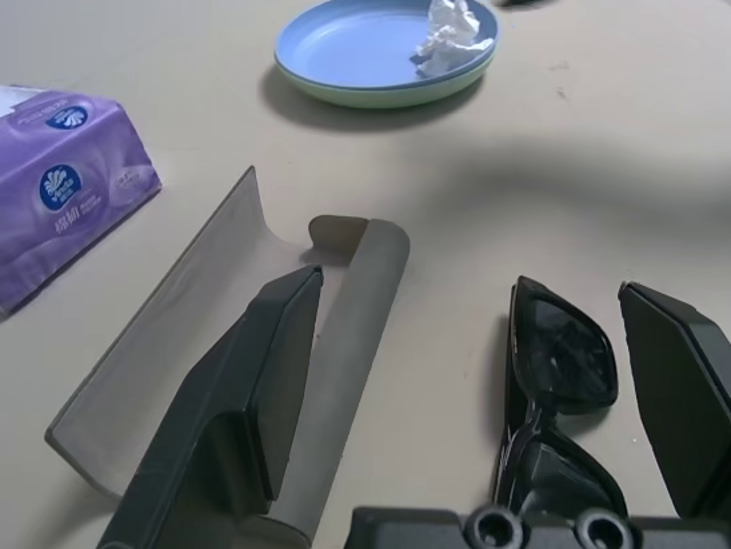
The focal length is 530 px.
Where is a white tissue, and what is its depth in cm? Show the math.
Pixel: (448, 46)
Edges: (416, 52), (473, 14)
Span in the image = √((473 − 416)² + (52 − 14)²) = 69 px
Physical span ≈ 6.4 cm
Distance from the camera = focal length × physical span ÷ span in the image = 530 × 6.4 ÷ 69 = 49.2 cm
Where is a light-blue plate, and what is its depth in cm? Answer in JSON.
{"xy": [354, 42], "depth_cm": 50.0}
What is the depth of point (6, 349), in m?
0.268
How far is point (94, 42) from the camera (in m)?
0.539
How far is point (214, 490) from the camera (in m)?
0.079
